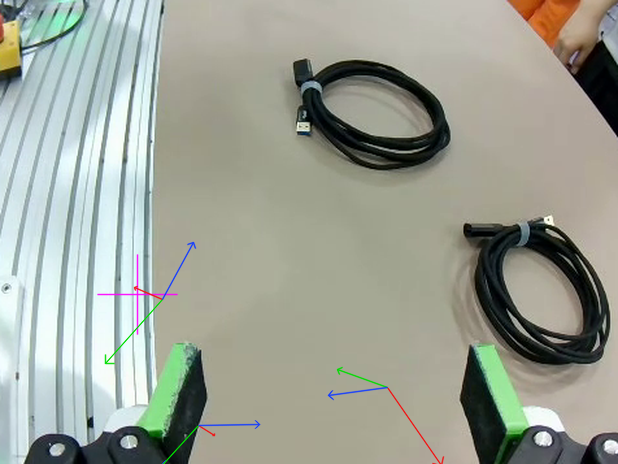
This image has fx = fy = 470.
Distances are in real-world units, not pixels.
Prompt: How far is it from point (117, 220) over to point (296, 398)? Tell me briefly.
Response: Best guess: 0.324 meters.

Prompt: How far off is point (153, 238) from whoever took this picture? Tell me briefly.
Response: Somewhere near 0.327 meters.

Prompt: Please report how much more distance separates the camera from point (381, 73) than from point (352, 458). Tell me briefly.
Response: Close to 0.225 meters.

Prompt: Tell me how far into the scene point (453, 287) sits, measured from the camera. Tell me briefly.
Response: Looks like 0.354 meters.

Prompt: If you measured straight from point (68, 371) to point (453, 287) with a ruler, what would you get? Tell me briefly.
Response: About 0.355 meters, straight-line.

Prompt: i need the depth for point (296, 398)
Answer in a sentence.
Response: Point (296, 398) sits about 0.282 meters away.

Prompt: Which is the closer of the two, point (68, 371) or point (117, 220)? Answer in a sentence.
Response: The closer one is point (68, 371).

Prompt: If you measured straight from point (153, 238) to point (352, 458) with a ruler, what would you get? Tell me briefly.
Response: Estimated: 0.202 meters.

